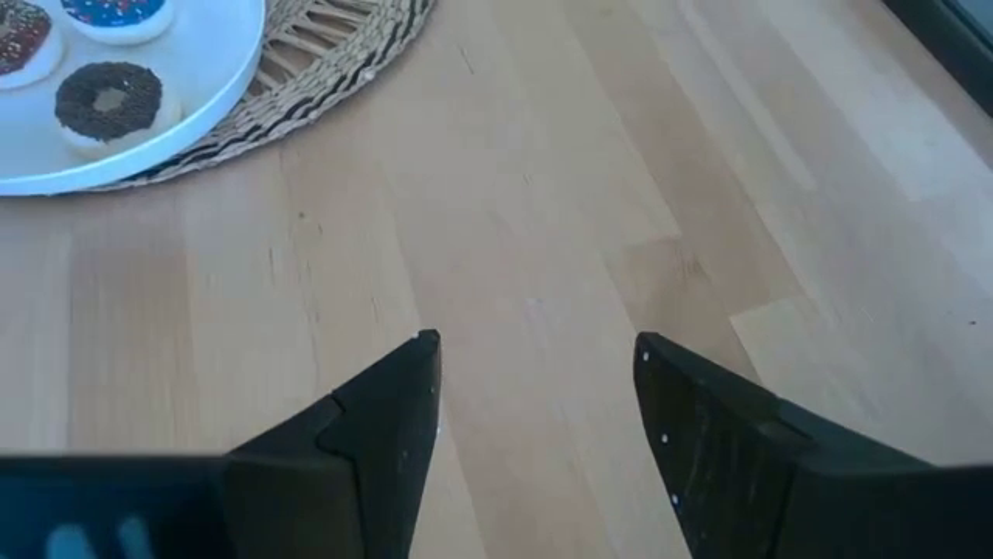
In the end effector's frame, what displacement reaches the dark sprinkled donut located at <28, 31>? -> left by 236 millimeters / up by 82 millimeters / forward by 172 millimeters
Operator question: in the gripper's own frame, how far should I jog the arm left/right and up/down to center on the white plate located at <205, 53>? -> left by 164 millimeters / up by 74 millimeters
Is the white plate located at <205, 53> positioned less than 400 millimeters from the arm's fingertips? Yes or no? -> yes
